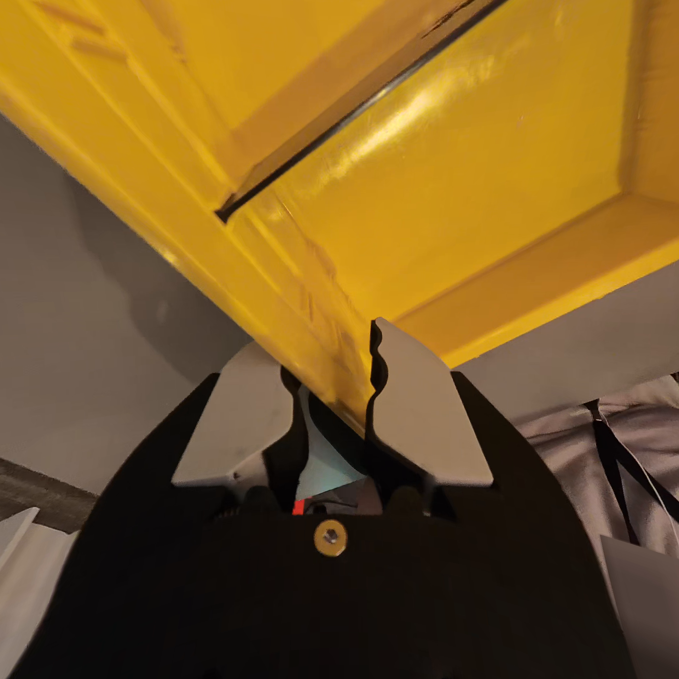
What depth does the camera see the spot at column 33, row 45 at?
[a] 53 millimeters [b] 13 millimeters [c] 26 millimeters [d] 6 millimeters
a
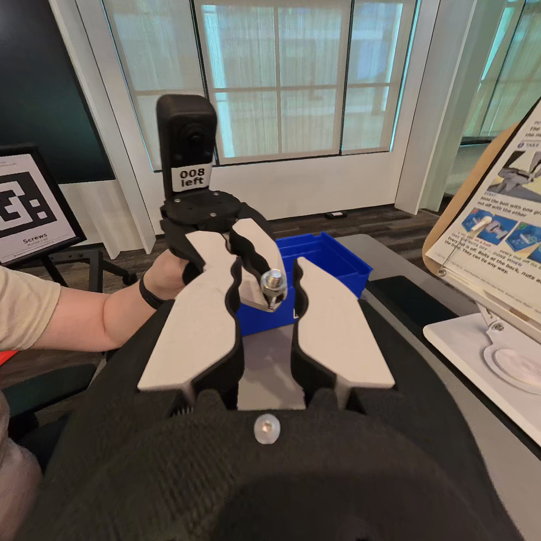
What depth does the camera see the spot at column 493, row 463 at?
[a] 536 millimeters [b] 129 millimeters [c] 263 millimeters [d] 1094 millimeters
c
